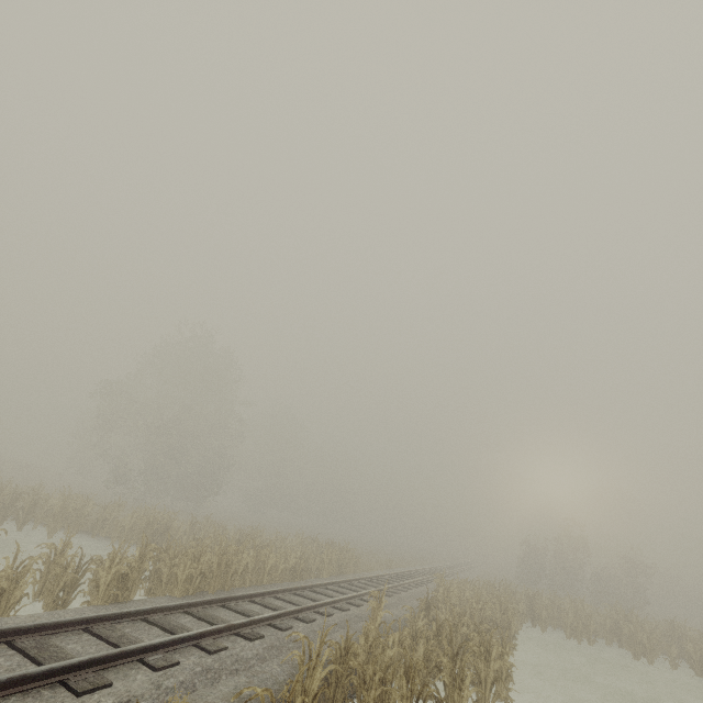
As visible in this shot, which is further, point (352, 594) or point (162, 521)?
point (162, 521)

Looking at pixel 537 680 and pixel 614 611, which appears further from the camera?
pixel 614 611

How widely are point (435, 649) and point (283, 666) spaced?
143 inches

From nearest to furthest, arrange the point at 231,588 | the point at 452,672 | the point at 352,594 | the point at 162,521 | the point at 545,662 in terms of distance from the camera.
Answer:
1. the point at 452,672
2. the point at 231,588
3. the point at 352,594
4. the point at 545,662
5. the point at 162,521

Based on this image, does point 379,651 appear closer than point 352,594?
Yes

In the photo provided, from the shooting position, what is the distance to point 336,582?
15203 millimetres

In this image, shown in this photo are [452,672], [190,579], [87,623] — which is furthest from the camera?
[190,579]

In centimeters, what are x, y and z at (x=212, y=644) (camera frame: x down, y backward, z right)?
(574, -689, -272)

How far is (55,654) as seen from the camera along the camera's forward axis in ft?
17.7

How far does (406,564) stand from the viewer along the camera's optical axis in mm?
33875

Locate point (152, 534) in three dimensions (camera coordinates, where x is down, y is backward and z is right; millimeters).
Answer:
(8870, -17047, -9669)

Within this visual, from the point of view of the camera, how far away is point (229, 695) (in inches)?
224

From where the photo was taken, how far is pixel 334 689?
23.1 ft

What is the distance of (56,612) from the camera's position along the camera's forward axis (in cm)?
735

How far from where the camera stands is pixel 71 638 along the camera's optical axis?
6.09 meters

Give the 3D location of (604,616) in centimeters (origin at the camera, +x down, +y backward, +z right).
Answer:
(1441, -1909, 1375)

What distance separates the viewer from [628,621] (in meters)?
18.7
